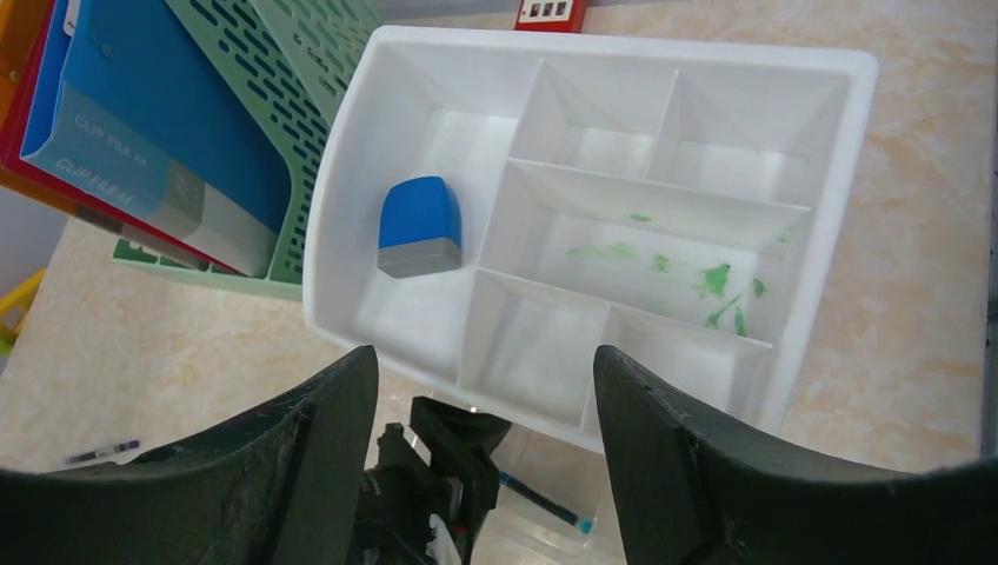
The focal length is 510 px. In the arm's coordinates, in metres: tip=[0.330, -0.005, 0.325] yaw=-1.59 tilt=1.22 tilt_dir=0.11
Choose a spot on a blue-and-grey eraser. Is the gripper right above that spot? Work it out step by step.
Blue-and-grey eraser: at (420, 212)
Spot straight below the gripper: (560, 397)
Offset right in the image ≈ -0.069 m
Offset up in the image ≈ 0.100 m
Image right, in the arm's axes = (cos(yaw), sin(yaw)) = (cos(-1.59), sin(-1.59)) = (-0.019, -1.000)
Image up, in the arm's axes = (-sin(yaw), cos(yaw)) = (1.000, -0.019)
Move = offset right × image right + offset up × image up = -0.069 × (-0.019, -1.000) + 0.100 × (1.000, -0.019) = (0.101, 0.067) m
Target = tip + move = (0.330, -0.005) + (0.101, 0.067) = (0.431, 0.062) m
Length of the move = √(0.101² + 0.067²) = 0.121 m
Lined up (within 0.02 m)? 0.121 ≥ 0.02, so no
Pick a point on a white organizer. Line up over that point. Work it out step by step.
White organizer: at (611, 241)
Spot straight below the gripper: (560, 397)
Offset right in the image ≈ 0.030 m
Offset up in the image ≈ 0.076 m
Image right, in the arm's axes = (cos(yaw), sin(yaw)) = (cos(-1.59), sin(-1.59)) = (-0.019, -1.000)
Image up, in the arm's axes = (-sin(yaw), cos(yaw)) = (1.000, -0.019)
Move = offset right × image right + offset up × image up = 0.030 × (-0.019, -1.000) + 0.076 × (1.000, -0.019) = (0.075, -0.031) m
Target = tip + move = (0.330, -0.005) + (0.075, -0.031) = (0.405, -0.036) m
Length of the move = √(0.075² + (-0.031)²) = 0.081 m
Lined up to begin with (within 0.02 m)? 0.081 ≥ 0.02, so no
